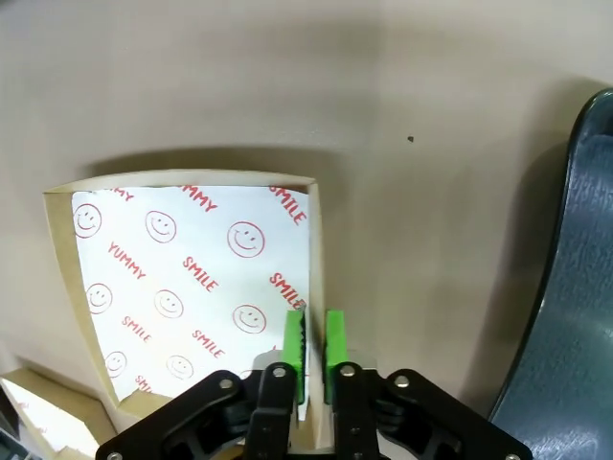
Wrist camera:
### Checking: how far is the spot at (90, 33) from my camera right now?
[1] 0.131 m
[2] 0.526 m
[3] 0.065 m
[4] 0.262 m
[1]

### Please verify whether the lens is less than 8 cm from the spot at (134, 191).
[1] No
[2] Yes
[1]

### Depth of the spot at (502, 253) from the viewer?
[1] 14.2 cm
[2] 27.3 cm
[1]

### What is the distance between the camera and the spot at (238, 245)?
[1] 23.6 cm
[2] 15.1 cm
[2]

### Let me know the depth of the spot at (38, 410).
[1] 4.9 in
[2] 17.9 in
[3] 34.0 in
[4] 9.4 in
[4]

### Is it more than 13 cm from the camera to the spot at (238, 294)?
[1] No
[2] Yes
[2]

